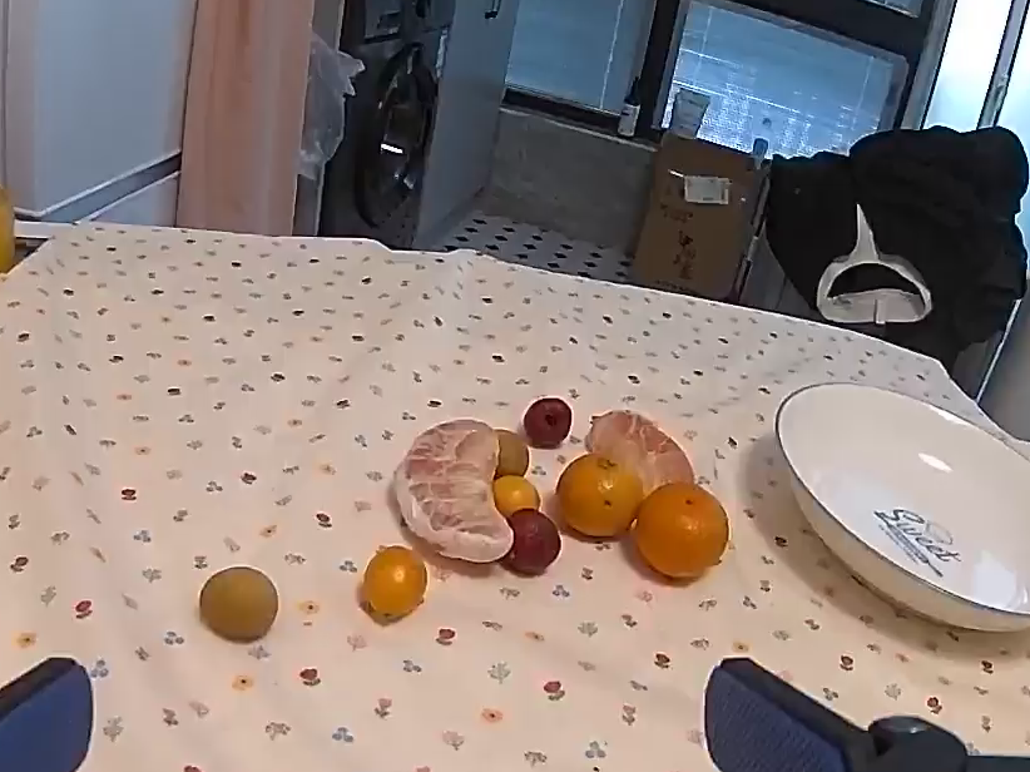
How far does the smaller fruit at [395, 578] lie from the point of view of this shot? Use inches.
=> roughly 13.7 inches
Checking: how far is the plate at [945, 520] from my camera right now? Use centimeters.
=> roughly 46.6 centimeters
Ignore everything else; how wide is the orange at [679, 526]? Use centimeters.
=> roughly 4.1 centimeters
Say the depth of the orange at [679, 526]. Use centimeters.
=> roughly 38.7 centimeters
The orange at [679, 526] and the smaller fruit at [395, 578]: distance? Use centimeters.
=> roughly 12.8 centimeters
